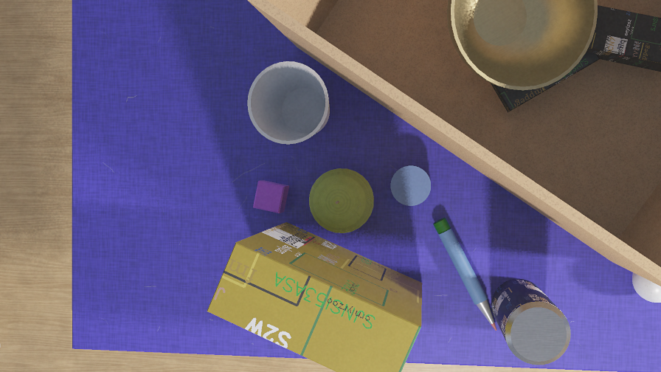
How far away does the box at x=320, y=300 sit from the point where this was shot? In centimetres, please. 55.1 centimeters
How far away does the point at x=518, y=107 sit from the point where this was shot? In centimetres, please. 73.0 centimeters
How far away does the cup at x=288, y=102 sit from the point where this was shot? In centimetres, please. 75.8 centimeters
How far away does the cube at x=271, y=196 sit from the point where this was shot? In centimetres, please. 73.9 centimeters
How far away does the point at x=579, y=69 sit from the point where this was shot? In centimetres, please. 70.1 centimeters
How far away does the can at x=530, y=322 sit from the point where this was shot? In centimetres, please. 60.6 centimeters
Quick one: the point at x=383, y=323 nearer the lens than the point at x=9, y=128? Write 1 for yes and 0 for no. 1
